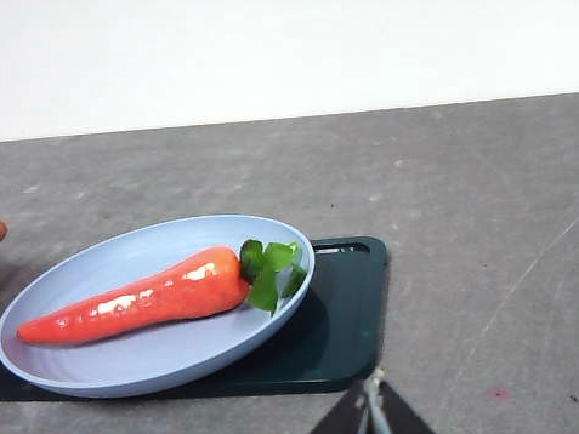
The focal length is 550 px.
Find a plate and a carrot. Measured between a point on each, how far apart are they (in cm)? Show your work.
Plate: pixel (154, 358), depth ~ 32.8 cm
Carrot: pixel (205, 285), depth ~ 33.5 cm
Gap across the image ~ 5.2 cm
Depth gap = 33.5 - 32.8 = 0.7 cm
Straight-line distance = sqrt(gap across the image**2 + depth gap**2) = sqrt(5.2**2 + 0.7**2) = 5.2 cm
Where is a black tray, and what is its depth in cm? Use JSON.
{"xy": [327, 348], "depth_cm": 32.1}
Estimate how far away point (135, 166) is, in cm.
64.5
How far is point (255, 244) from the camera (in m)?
0.34
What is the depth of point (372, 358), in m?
0.31
